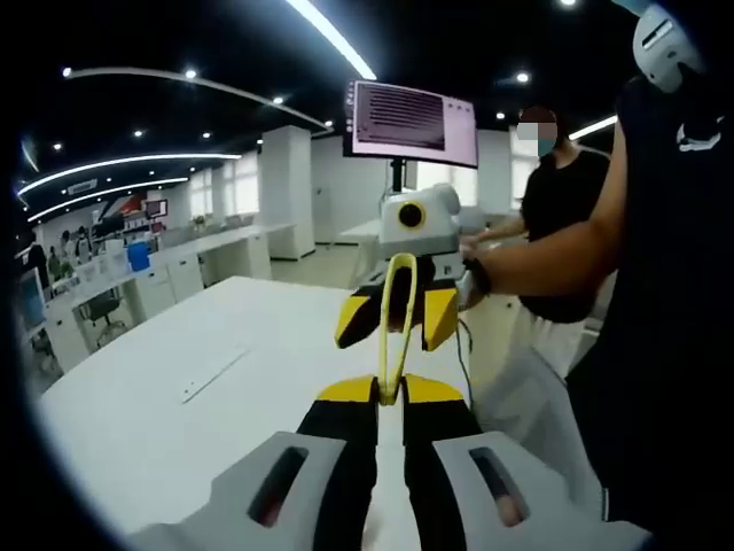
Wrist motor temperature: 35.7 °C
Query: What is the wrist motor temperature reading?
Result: The wrist motor temperature is 35.7 °C.
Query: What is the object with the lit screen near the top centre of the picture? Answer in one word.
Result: Monitor
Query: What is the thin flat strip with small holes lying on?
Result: The white table
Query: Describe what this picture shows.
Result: Grippers with yellow and black jaws hold a yellow loop above a table in a large room with dark ceilings and people standing nearby.
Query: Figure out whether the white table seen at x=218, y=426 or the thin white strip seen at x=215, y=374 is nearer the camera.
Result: the white table
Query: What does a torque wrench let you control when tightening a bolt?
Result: The amount of torque applied
